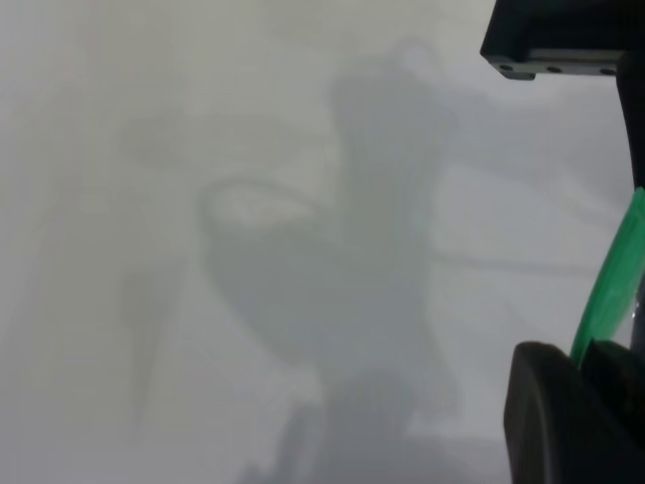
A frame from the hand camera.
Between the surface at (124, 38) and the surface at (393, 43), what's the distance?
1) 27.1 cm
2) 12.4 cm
2)
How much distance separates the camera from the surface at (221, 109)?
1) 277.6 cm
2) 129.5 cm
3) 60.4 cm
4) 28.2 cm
4)
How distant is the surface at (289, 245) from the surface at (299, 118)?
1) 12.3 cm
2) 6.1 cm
2)
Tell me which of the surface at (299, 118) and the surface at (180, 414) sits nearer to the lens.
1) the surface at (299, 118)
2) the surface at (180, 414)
2)
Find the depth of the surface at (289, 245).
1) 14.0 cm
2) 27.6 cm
2)
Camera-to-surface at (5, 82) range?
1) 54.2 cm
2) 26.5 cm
2)
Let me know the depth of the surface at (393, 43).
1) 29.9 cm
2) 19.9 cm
1)
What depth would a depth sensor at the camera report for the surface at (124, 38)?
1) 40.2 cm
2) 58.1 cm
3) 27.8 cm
3)
